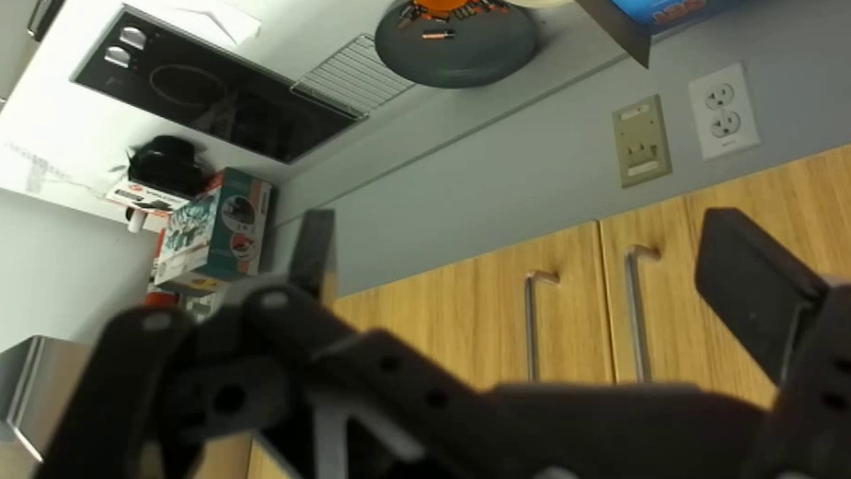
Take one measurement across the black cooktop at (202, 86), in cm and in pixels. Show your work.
Real size ≈ 49.0 cm
Edges: (99, 45), (331, 137)
Size in pixels = √((331 - 99)² + (137 - 45)²) = 250 px
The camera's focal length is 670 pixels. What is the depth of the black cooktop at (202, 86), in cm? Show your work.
Depth = focal length · real size / size in pixels = 670 · 49.0 / 250 = 131.3 cm
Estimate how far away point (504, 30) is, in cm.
107.1
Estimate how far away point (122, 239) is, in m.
1.943
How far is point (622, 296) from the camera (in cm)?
42.9
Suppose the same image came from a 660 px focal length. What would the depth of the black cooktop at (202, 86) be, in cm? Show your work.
Depth = focal length · real size / size in pixels = 660 · 49.0 / 250 = 129.4 cm
